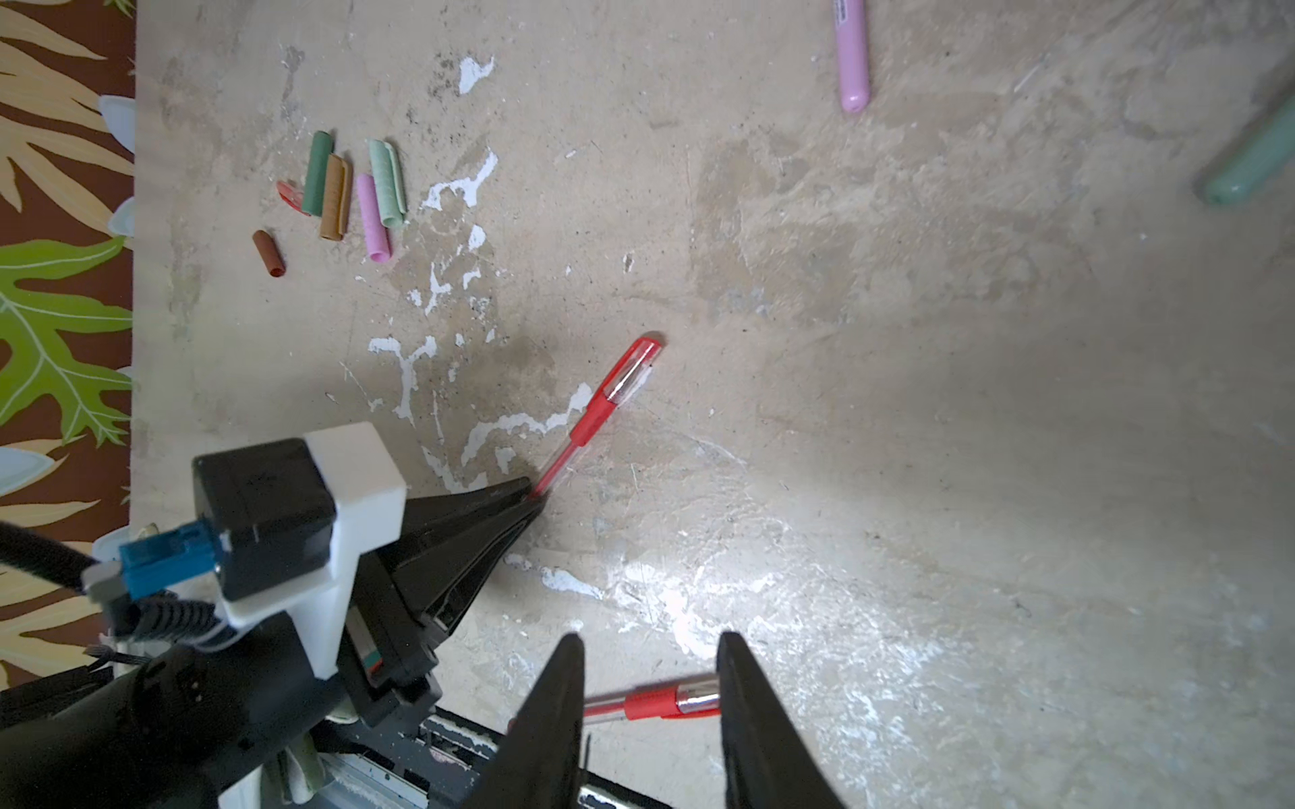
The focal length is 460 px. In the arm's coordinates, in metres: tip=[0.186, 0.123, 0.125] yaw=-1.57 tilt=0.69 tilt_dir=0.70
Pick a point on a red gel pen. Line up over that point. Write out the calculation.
Red gel pen: at (631, 372)
Where the gripper would land: (772, 540)
Gap right in the image ≈ -0.068 m
Gap up in the image ≈ 0.071 m
Image right, in the arm's axes = (cos(yaw), sin(yaw)) = (cos(-1.57), sin(-1.57)) = (0.001, -1.000)
Image up, in the arm's axes = (-sin(yaw), cos(yaw)) = (1.000, 0.001)
Move = gap right * image right + gap up * image up = -0.068 * (0.001, -1.000) + 0.071 * (1.000, 0.001) = (0.071, 0.068) m
Target = tip + move = (0.186, 0.123) + (0.071, 0.068) = (0.257, 0.191) m
Distance to move = sqrt(0.071^2 + 0.068^2) = 0.098 m
Lined up to begin with (within 0.02 m)? 0.098 >= 0.02, so no
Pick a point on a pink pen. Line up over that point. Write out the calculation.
Pink pen: at (852, 35)
Where the gripper would land: (772, 540)
Gap right in the image ≈ 0.035 m
Gap up in the image ≈ 0.190 m
Image right, in the arm's axes = (cos(yaw), sin(yaw)) = (cos(-1.57), sin(-1.57)) = (0.001, -1.000)
Image up, in the arm's axes = (-sin(yaw), cos(yaw)) = (1.000, 0.001)
Move = gap right * image right + gap up * image up = 0.035 * (0.001, -1.000) + 0.190 * (1.000, 0.001) = (0.190, -0.035) m
Target = tip + move = (0.186, 0.123) + (0.190, -0.035) = (0.376, 0.088) m
Distance to move = sqrt(0.190^2 + (-0.035)^2) = 0.193 m
Lined up to begin with (within 0.02 m)? 0.193 >= 0.02, so no
